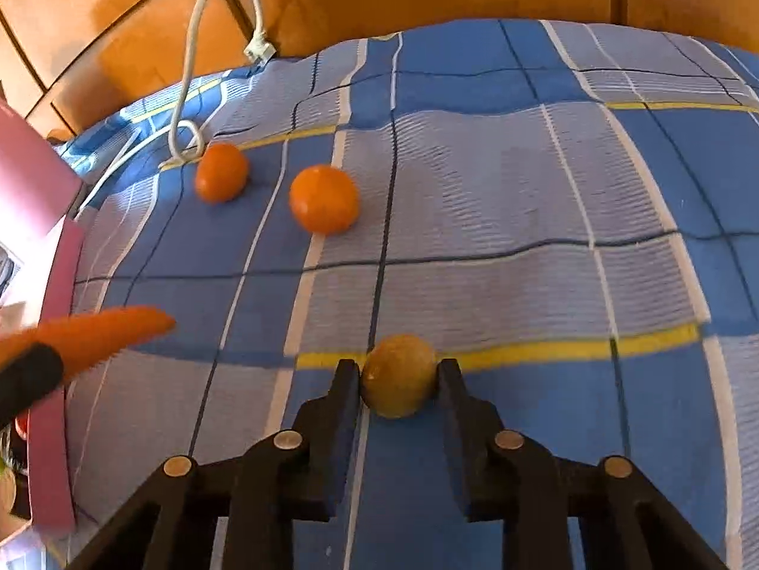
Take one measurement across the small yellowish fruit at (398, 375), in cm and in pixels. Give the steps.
Actual span ≈ 2.7 cm
Endpoints: (397, 418), (399, 335)
Span in the image = √((399 − 397)² + (418 − 335)²) = 83 px
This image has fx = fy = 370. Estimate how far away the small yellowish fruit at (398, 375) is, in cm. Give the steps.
Distance from the camera = focal length × actual span ÷ span in the image = 370 × 2.7 ÷ 83 = 12.0 cm
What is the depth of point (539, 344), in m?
0.123
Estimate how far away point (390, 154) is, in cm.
20.2
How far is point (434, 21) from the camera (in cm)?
29.9
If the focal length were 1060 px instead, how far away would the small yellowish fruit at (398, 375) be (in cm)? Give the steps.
Distance from the camera = focal length × actual span ÷ span in the image = 1060 × 2.7 ÷ 83 = 34.5 cm
